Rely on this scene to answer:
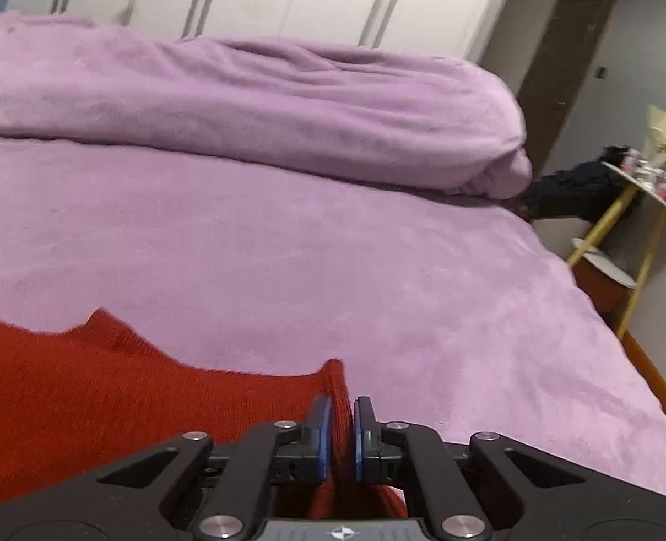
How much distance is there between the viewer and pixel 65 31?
1.885 ft

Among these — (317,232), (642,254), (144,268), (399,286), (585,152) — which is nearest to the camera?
(144,268)

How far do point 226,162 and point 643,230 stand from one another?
1.932 meters

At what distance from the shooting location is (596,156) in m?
2.084

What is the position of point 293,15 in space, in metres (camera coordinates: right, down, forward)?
(-0.186, -1.186, 1.633)

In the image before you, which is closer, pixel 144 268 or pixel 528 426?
pixel 528 426

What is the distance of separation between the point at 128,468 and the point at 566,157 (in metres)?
2.942

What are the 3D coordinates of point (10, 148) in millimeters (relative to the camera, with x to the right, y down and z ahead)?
(-386, -157, 365)

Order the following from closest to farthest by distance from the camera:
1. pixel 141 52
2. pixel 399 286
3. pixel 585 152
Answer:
pixel 399 286 < pixel 141 52 < pixel 585 152

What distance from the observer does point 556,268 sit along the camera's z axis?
49.6cm

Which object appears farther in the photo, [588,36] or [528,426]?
[588,36]

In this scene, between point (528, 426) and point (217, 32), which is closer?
point (528, 426)

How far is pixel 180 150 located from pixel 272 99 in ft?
0.441

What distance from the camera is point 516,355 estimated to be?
0.939ft

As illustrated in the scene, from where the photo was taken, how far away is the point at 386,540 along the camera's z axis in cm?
5.1

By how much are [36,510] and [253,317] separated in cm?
20.1

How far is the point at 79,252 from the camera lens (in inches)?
9.89

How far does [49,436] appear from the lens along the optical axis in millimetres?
114

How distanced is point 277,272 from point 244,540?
9.90 inches

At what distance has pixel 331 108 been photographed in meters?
0.514

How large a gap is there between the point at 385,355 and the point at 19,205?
0.325m

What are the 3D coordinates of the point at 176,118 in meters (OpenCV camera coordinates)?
(-0.185, -0.183, 0.440)

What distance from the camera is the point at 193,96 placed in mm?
457
